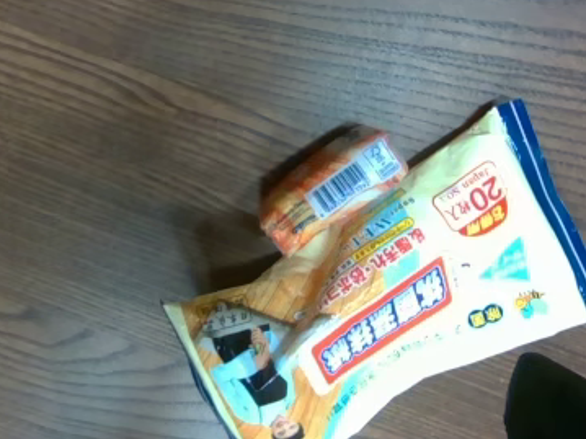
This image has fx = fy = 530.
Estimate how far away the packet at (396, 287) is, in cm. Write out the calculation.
Physical size ~ 21.7 cm
Endpoints: (199, 385), (561, 207)
Size in the image = sqrt((561 - 199)**2 + (385 - 207)**2) = 403 px
Depth = focal length * physical size / size in the image = 530 * 21.7 / 403 = 28.5 cm
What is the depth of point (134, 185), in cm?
31.3
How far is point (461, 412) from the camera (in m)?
0.327
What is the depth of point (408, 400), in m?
0.328
